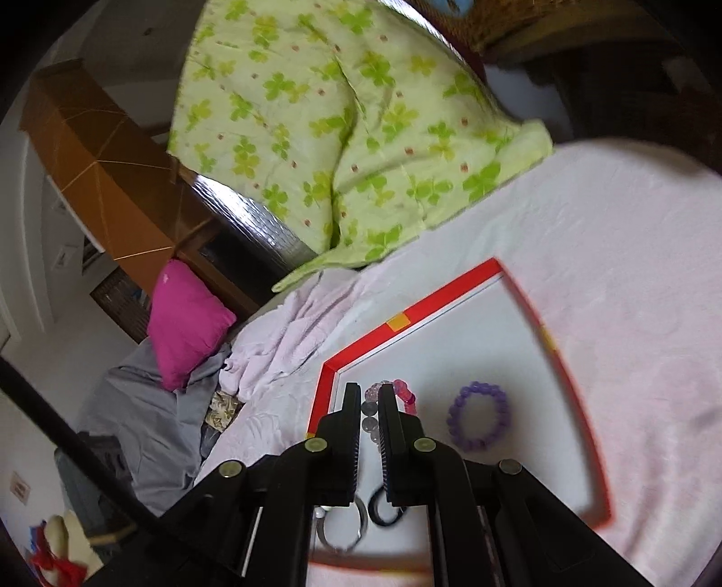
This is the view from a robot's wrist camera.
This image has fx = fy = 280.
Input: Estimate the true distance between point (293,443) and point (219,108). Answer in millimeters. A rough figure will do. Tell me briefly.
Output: The Euclidean distance from point (293,443) to point (219,108) measures 991 mm.
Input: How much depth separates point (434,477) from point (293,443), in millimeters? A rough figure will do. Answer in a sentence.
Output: The additional distance from the camera to point (293,443), beyond point (434,477), is 297 mm.
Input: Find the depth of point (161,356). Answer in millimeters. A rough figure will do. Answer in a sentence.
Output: From the viewpoint of this photo, point (161,356) is 743 mm away.
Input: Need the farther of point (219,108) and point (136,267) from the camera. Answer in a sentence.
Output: Comparing how far point (219,108) and point (136,267) are from the camera, the farther is point (136,267).
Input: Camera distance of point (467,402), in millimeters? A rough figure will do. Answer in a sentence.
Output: From where the picture was taken, point (467,402) is about 214 mm away.
